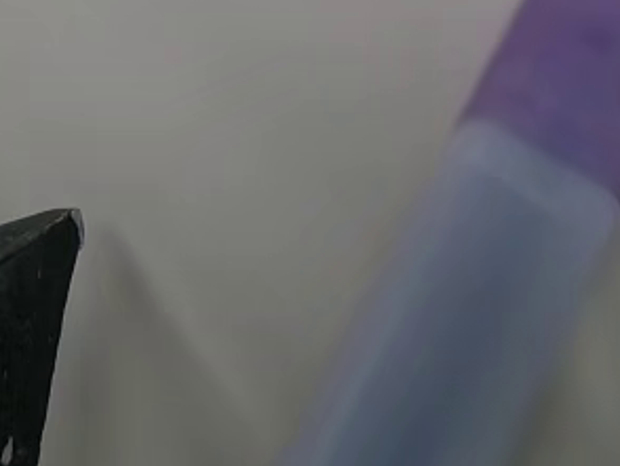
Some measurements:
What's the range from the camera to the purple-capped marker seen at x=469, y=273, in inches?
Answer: 4.0 in
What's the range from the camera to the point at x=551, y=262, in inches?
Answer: 4.1 in
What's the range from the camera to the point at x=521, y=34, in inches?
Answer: 4.6 in
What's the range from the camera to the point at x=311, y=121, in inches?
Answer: 4.7 in
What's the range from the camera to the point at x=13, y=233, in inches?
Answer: 3.5 in
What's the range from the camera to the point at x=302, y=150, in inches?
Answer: 4.6 in
